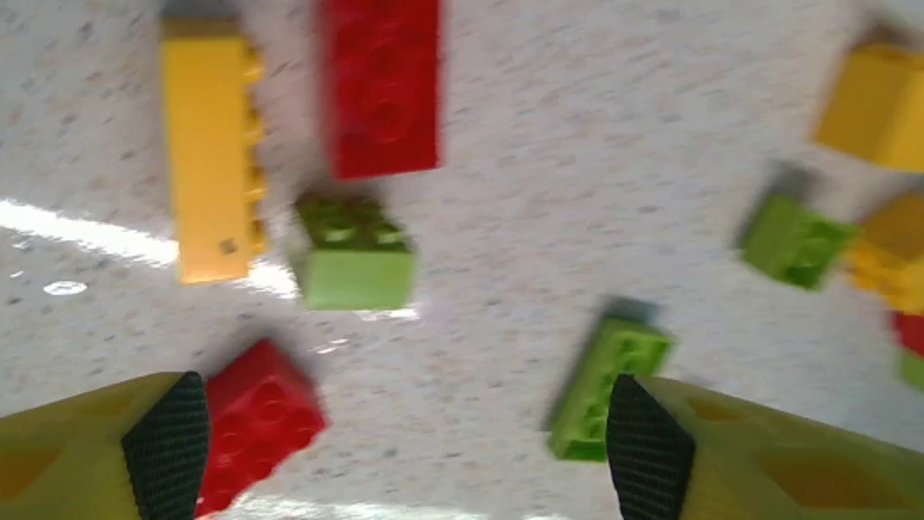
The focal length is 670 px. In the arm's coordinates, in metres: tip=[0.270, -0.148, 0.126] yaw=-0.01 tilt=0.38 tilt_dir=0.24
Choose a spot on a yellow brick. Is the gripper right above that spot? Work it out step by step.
Yellow brick: pixel (885, 109)
Spot straight below the gripper: (267, 140)
Offset right in the picture: about 0.223 m
Offset up in the picture: about -0.006 m, after correcting for the viewing angle (in raw pixels, the point is above the landing spot)
Picture right, in the arm's axes = (cos(yaw), sin(yaw)) = (cos(-0.01), sin(-0.01)) = (1.000, -0.010)
Picture up, in the arm's axes = (-sin(yaw), cos(yaw)) = (0.010, 1.000)
Move = offset right * picture right + offset up * picture up = 0.223 * (1.000, -0.010) + (-0.006) * (0.010, 1.000) = (0.223, -0.008) m
Goal = tip + move = (0.270, -0.148) + (0.223, -0.008) = (0.493, -0.156) m
Length of the move = sqrt(0.223^2 + (-0.008)^2) = 0.223 m
Lined up (within 0.02 m)? 0.223 >= 0.02, so no
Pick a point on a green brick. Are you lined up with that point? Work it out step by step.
Green brick: pixel (631, 348)
Spot straight below the gripper: (267, 140)
Offset right in the picture: about 0.135 m
Offset up in the picture: about -0.101 m
Picture right, in the arm's axes = (cos(yaw), sin(yaw)) = (cos(-0.01), sin(-0.01)) = (1.000, -0.010)
Picture up, in the arm's axes = (-sin(yaw), cos(yaw)) = (0.010, 1.000)
Move = offset right * picture right + offset up * picture up = 0.135 * (1.000, -0.010) + (-0.101) * (0.010, 1.000) = (0.134, -0.102) m
Goal = tip + move = (0.270, -0.148) + (0.134, -0.102) = (0.404, -0.250) m
Length of the move = sqrt(0.134^2 + (-0.102)^2) = 0.168 m
Lined up (within 0.02 m)? 0.168 >= 0.02, so no
